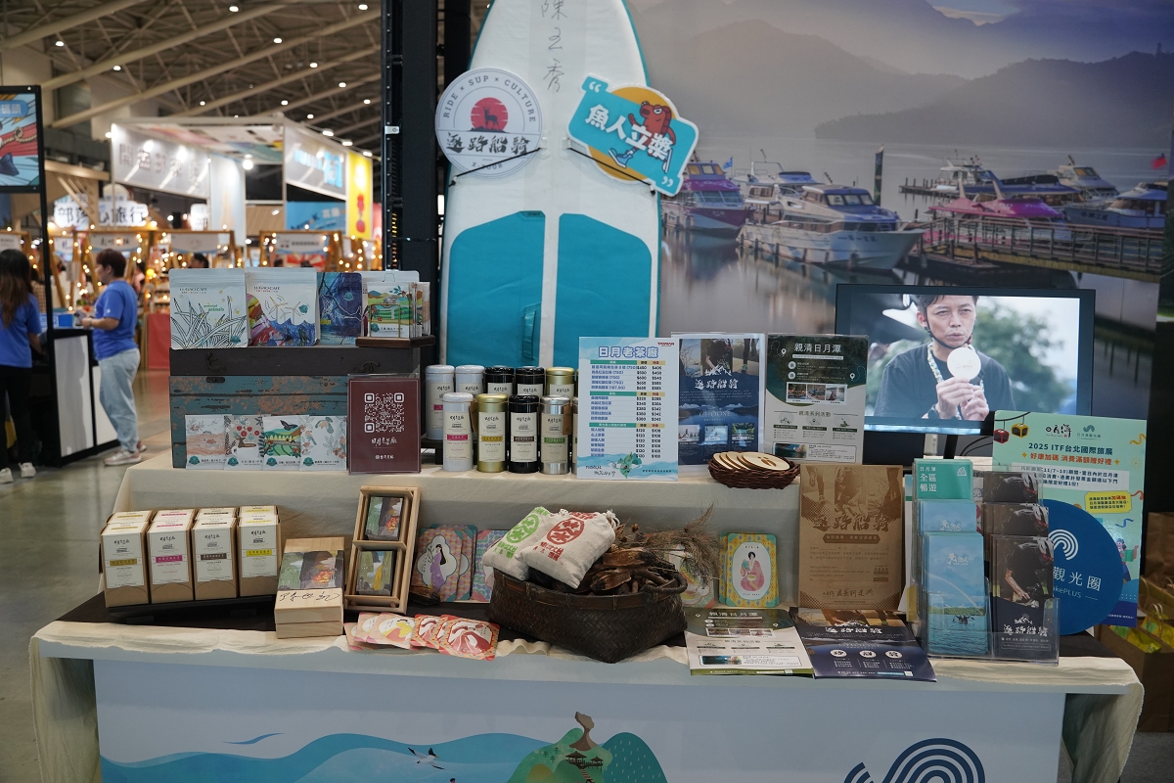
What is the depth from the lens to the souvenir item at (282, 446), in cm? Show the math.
Opposite edges: (282, 415), (282, 469)
Physical size across the view ≈ 11.8 cm
Apparent size = 469 - 415 = 54 px
Focal length ≈ 910 px
Distance = focal length * physical size / apparent size = 910 * 11.8 / 54 = 198.9 cm
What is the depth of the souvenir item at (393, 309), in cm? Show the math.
Opposite edges: (403, 273), (403, 338)
Physical size across the view ≈ 14.0 cm
Apparent size = 338 - 273 = 65 px
Distance = focal length * physical size / apparent size = 910 * 14.0 / 65 = 196.0 cm
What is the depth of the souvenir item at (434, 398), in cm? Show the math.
Opposite edges: (440, 364), (438, 440)
Physical size across the view ≈ 17.4 cm
Apparent size = sqrt((440 - 438)^2 + (440 - 364)^2) = 76 px
Distance = focal length * physical size / apparent size = 910 * 17.4 / 76 = 208.3 cm
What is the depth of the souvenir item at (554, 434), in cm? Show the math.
Opposite edges: (556, 396), (556, 474)
Physical size across the view ≈ 17.1 cm
Apparent size = 474 - 396 = 78 px
Distance = focal length * physical size / apparent size = 910 * 17.1 / 78 = 199.5 cm
